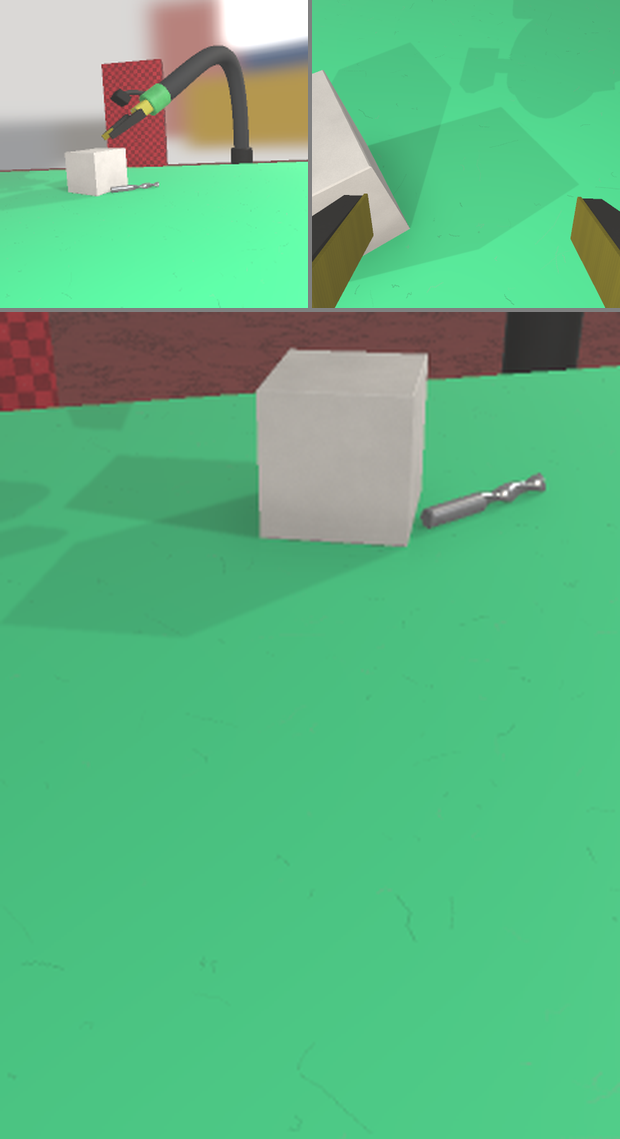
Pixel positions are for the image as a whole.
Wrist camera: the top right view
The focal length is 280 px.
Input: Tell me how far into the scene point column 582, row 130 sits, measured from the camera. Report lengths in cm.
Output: It's about 25.9 cm away.
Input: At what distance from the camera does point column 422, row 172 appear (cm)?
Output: The camera is 24.4 cm from point column 422, row 172.
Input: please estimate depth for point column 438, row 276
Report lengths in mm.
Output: That's 192 mm.
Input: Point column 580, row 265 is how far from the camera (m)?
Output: That's 0.190 m.
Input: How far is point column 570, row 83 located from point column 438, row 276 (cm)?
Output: The distance is about 23.3 cm.
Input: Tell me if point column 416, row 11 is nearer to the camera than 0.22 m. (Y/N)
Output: N
